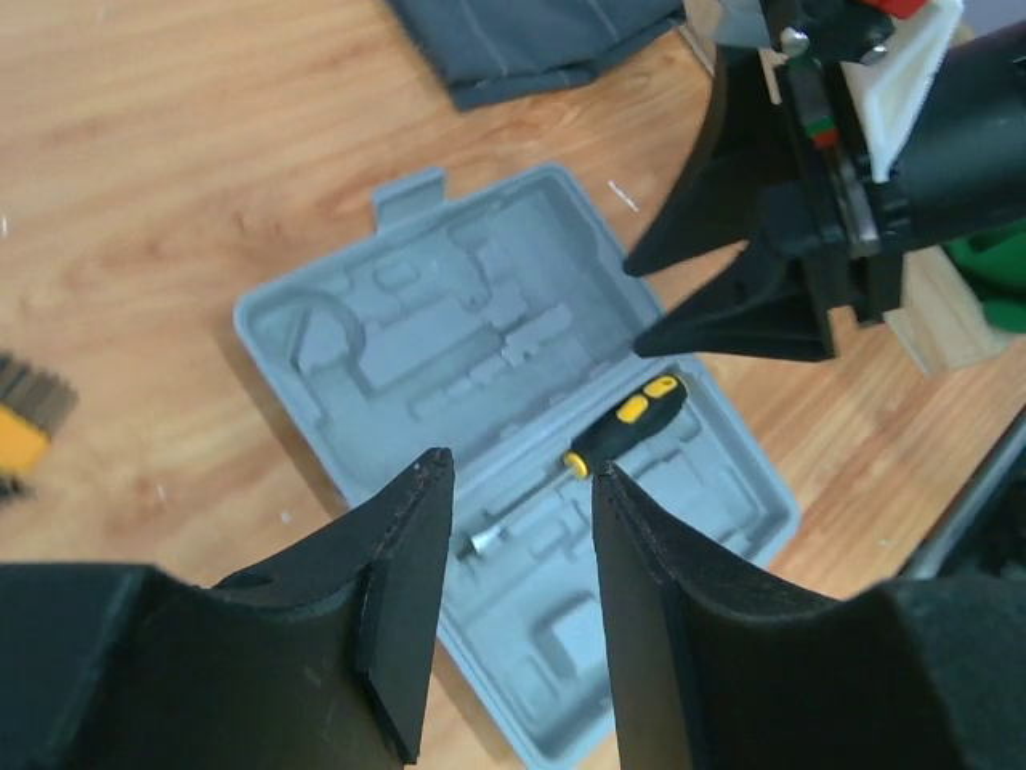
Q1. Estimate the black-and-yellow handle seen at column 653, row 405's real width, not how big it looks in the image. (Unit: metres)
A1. 0.022 metres

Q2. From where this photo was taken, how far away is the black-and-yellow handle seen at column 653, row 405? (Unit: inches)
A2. 12.8 inches

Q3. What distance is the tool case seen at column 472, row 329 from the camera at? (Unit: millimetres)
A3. 313 millimetres

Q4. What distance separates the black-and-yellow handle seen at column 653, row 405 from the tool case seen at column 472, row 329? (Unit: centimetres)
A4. 10.1 centimetres

